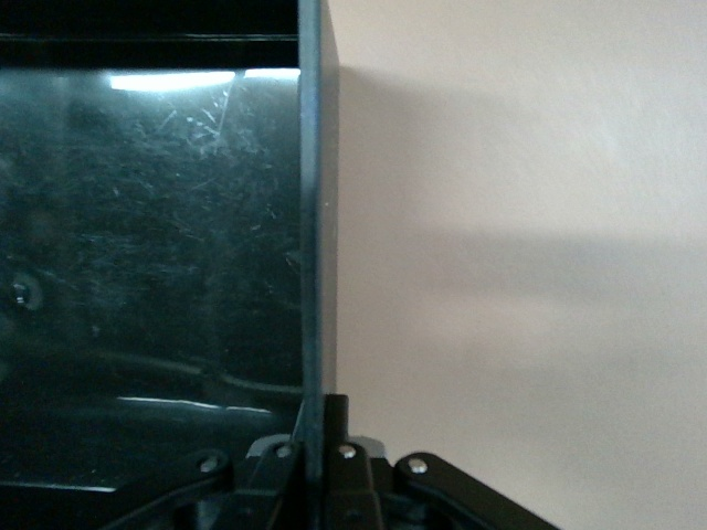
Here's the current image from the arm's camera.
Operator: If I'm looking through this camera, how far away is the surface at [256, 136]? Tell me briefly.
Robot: Approximately 18.8 centimeters.
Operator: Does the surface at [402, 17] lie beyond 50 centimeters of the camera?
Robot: No
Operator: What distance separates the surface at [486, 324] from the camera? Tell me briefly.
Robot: About 22.2 centimeters.
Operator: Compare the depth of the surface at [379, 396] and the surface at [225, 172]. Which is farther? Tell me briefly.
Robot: Probably the surface at [379, 396].
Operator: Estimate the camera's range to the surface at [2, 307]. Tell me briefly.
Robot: Around 21.4 centimeters.
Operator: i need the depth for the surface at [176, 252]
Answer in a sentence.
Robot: It's roughly 20.3 centimeters from the lens.
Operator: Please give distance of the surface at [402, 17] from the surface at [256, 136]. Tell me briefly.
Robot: Close to 8.5 centimeters.
